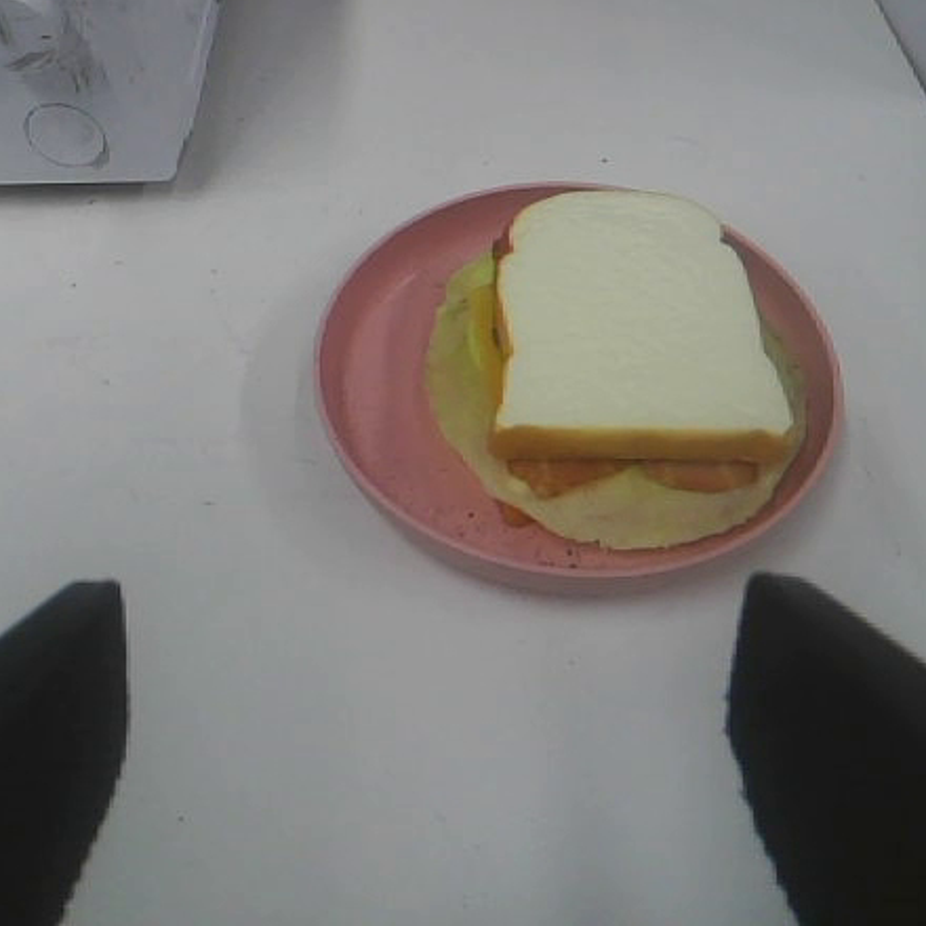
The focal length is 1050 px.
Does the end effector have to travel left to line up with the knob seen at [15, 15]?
yes
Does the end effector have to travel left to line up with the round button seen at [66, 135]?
yes
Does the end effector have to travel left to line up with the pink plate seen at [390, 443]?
yes
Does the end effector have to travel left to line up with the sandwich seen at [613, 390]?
no
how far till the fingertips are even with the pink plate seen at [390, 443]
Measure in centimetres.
about 29.4 centimetres
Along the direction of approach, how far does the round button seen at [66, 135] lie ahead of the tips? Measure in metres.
about 0.407 metres
